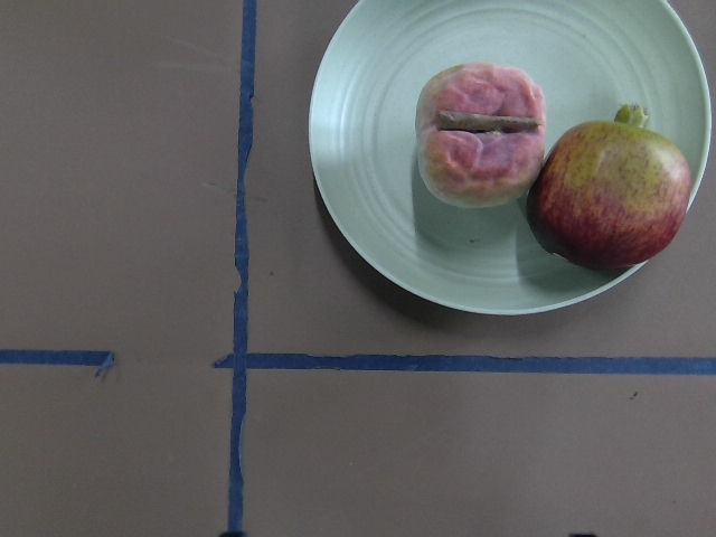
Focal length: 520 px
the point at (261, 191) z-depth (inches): 13.9
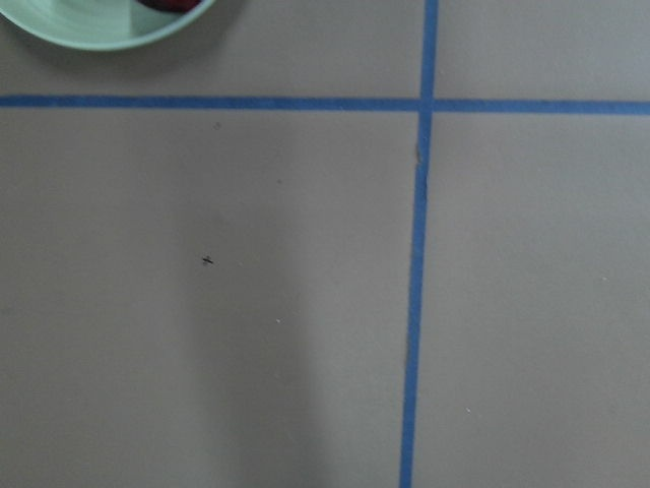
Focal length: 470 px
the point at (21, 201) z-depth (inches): 14.9
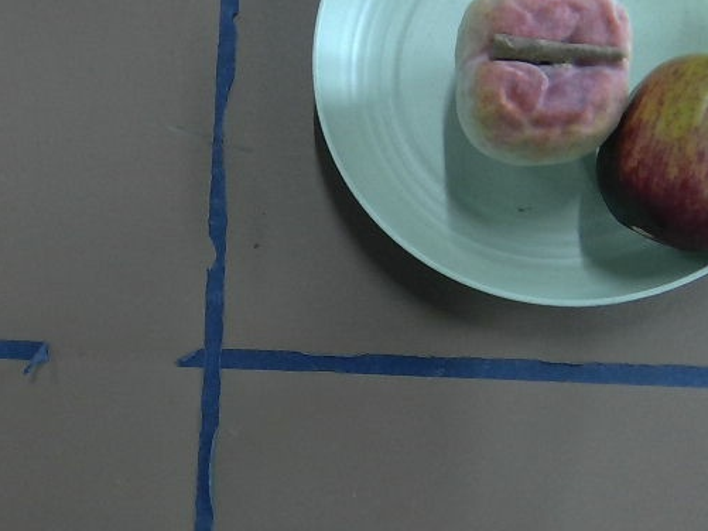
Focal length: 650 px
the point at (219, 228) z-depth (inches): 13.3
